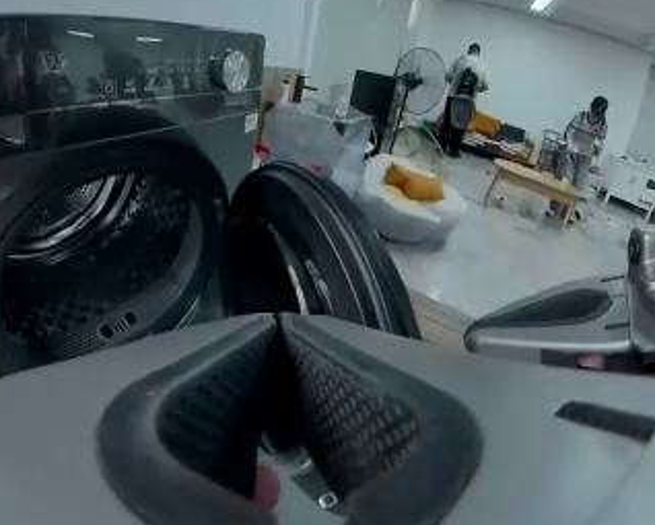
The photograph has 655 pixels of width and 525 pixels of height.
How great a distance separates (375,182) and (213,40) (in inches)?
81.73

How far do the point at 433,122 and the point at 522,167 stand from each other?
207.0 cm

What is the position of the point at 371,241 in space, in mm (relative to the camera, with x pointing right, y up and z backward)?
(41, 18, -293)

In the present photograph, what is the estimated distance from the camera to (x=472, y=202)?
11.032ft

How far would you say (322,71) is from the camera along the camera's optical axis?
235.8 centimetres

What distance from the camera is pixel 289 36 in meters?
1.58

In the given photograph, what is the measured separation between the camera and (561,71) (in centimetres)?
406.8

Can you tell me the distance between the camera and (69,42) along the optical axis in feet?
0.62

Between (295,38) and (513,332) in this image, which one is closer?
(513,332)

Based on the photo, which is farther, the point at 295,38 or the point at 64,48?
the point at 295,38

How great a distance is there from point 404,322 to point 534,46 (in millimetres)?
6191

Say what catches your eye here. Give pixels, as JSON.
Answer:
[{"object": "drum", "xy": [83, 246]}]

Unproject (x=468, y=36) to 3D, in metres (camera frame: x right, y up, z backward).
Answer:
(2.650, 3.695, -4.344)

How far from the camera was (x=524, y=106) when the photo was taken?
15.140 ft

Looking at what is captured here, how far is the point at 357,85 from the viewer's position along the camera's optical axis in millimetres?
2687

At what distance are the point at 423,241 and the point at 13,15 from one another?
99.58 inches

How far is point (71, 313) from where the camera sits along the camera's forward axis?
1.567ft

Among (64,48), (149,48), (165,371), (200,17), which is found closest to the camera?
(165,371)
